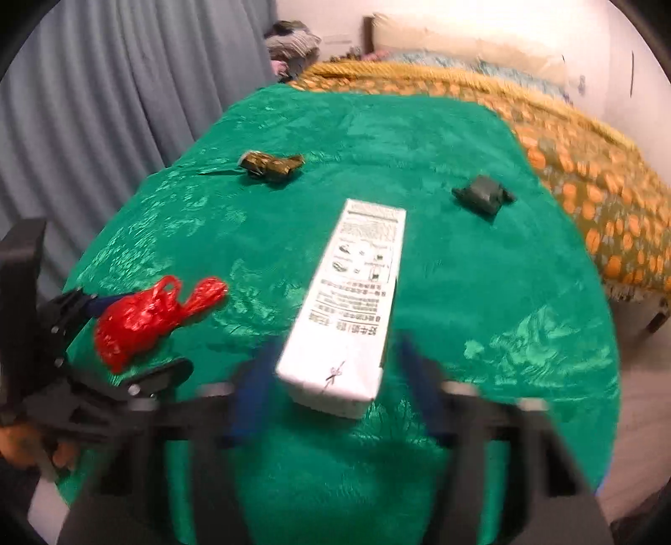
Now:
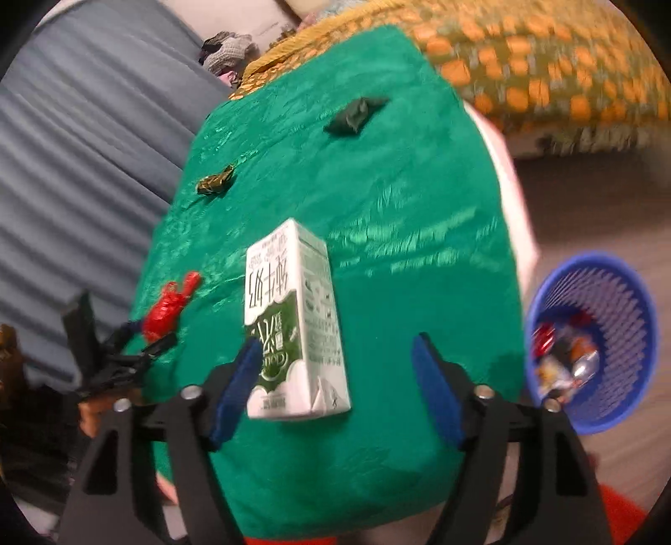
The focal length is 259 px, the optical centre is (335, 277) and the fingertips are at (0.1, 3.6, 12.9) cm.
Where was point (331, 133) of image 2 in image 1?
[457, 199]
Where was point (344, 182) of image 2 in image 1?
[490, 275]
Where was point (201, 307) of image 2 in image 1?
[222, 348]
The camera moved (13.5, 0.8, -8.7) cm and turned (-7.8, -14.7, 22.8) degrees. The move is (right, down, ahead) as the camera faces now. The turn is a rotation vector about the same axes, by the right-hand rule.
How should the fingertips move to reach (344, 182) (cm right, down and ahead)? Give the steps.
Same point in image 1: (490, 275)
Lens distortion: too large to triangulate
Estimated depth ≈ 22.1 cm
Right of the camera ≈ 0.8 cm
Down from the camera ≈ -8.5 cm
Offset = (right, down, depth) − fingertips = (0.8, -8.5, 22.1) − (0.1, 3.6, 12.9) = (0.7, -12.1, 9.2) cm
If I closed now, would that point be between the fingertips? no
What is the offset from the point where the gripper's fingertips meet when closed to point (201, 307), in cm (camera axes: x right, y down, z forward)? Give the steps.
Same point in image 1: (222, 348)
Lens distortion: too large to triangulate
Estimated depth ≈ 26.3 cm
Right of the camera ≈ -15.1 cm
Down from the camera ≈ 3.4 cm
Offset = (right, down, depth) − fingertips = (-15.1, 3.4, 26.3) − (0.1, 3.6, 12.9) = (-15.2, -0.2, 13.4) cm
If I closed now, would that point be between the fingertips? no
